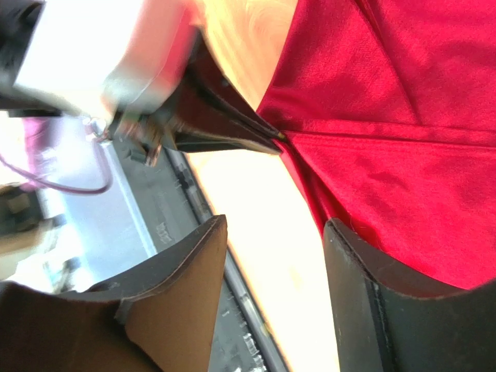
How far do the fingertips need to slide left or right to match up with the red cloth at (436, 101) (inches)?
3.6 right
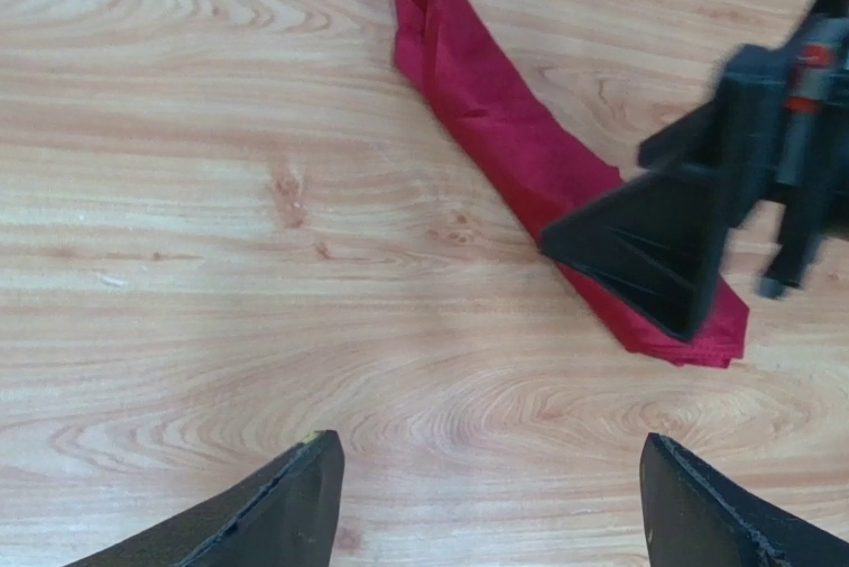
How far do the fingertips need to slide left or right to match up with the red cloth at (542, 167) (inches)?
0.9 right
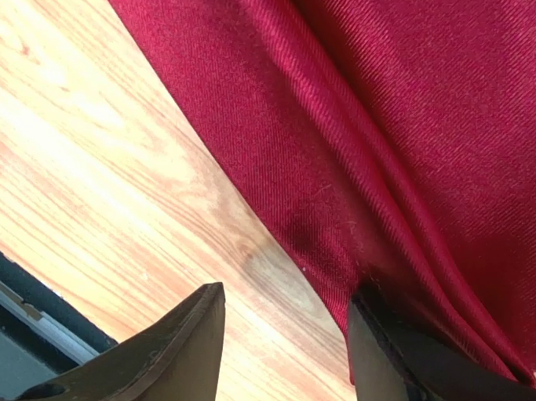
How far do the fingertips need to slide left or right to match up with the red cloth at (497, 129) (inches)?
1.9 right
